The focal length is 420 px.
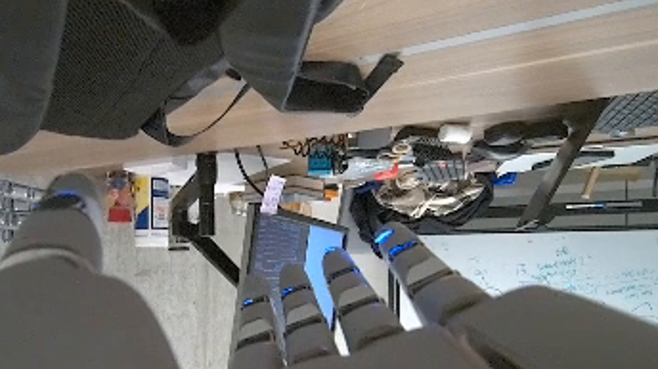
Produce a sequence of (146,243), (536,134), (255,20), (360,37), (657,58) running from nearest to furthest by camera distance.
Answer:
(255,20) → (360,37) → (657,58) → (536,134) → (146,243)

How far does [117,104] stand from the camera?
392mm

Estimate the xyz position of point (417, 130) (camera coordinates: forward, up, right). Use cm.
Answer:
(95.8, 9.3, 16.7)

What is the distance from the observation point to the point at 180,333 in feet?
5.455

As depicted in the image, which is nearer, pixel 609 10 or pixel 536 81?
pixel 609 10

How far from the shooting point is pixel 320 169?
106.3cm

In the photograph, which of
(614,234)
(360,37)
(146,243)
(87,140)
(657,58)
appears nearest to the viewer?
(360,37)

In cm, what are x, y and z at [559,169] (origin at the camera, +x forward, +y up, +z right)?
(82.5, 1.4, 36.5)

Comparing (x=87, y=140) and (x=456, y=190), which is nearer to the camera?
(x=87, y=140)

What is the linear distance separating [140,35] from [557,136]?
0.883m

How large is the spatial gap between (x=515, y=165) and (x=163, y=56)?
115.1cm

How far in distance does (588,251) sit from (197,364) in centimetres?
174.2

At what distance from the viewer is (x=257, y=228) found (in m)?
0.897

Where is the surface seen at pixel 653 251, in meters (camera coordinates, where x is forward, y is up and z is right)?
(2.041, -0.274, 1.254)

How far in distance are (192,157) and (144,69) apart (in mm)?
607

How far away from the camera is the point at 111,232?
4.287 ft

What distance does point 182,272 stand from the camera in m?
1.710

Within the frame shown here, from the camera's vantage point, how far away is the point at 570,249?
2.099 meters

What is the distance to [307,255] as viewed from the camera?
1.109 m

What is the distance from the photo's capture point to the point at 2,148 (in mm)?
362

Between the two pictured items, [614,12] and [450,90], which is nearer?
[614,12]

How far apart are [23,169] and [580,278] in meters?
2.165

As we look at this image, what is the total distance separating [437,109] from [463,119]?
0.741 feet
